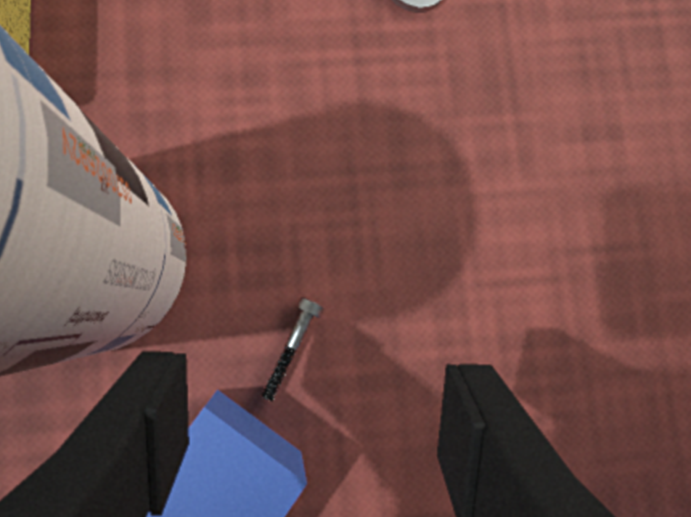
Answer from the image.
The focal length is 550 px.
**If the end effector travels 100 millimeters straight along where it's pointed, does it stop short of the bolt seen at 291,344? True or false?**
False.

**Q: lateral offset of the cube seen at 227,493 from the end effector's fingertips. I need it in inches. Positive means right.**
-0.8

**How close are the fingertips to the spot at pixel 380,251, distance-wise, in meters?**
0.073

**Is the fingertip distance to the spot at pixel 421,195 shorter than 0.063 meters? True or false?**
False.

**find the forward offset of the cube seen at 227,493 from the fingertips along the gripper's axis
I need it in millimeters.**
17

